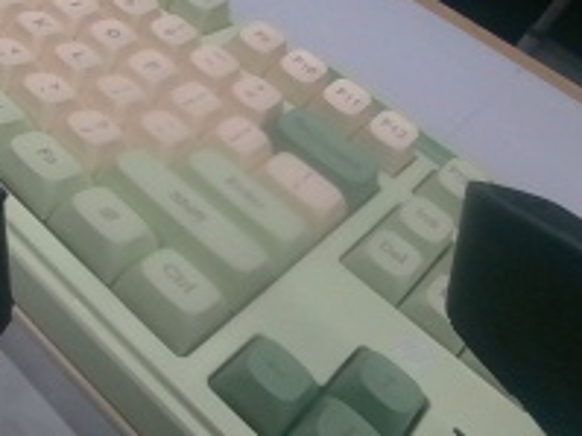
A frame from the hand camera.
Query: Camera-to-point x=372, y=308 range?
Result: 0.170 m
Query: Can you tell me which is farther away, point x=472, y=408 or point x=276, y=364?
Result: point x=472, y=408
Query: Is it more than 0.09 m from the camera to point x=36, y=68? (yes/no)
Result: yes
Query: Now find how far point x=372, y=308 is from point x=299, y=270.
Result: 0.021 m
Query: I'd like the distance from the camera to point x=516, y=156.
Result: 0.332 m
